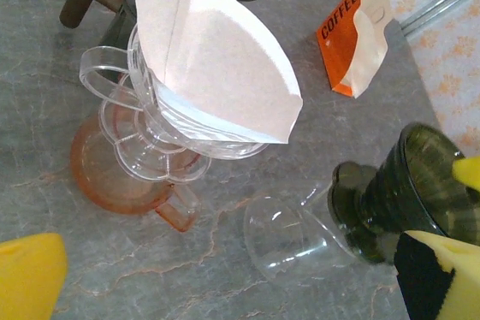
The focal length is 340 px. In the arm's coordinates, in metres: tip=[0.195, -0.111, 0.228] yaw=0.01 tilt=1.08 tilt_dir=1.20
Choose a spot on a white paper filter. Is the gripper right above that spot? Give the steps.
White paper filter: pixel (212, 65)
Going straight down, the gripper lands at: (69, 290)
Offset right in the image ~ 0.020 m
Offset up in the image ~ 0.105 m
Image right, in the arm's axes = (cos(yaw), sin(yaw)) = (cos(0.01), sin(0.01)) = (1.000, 0.010)
Image up, in the arm's axes = (-sin(yaw), cos(yaw)) = (-0.010, 1.000)
Move = offset right * image right + offset up * image up = 0.020 * (1.000, 0.010) + 0.105 * (-0.010, 1.000) = (0.019, 0.105) m
New position = tip + move = (0.195, -0.111) + (0.019, 0.105) = (0.214, -0.006) m
Length of the move = sqrt(0.019**2 + 0.105**2) = 0.107 m
Lined up (within 0.02 m)? 0.107 >= 0.02, so no
